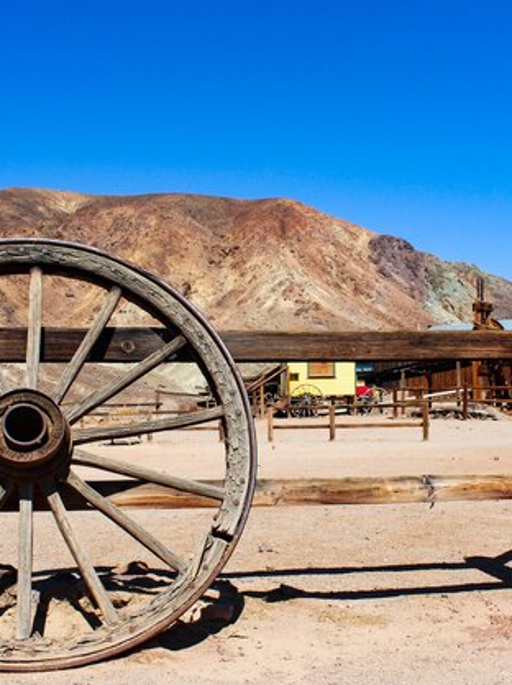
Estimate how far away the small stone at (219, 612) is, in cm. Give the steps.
Edges: (200, 609), (233, 614)
Actual size: about 16.1 cm
Size in the image = sqrt((233 - 200)^2 + (614 - 609)^2) = 33 px
Focal length: about 870 px
Distance from the camera = focal length * actual size / size in the image = 870 * 16.1 / 33 = 424.5 cm
